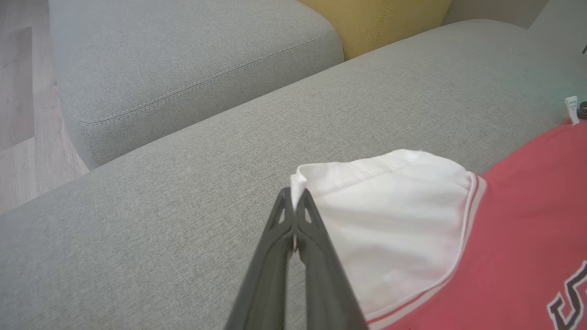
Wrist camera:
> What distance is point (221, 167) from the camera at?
Estimated at 21.7 centimetres.
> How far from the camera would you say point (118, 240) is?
It's 17.7 centimetres away.
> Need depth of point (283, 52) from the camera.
It's 42.6 centimetres away.
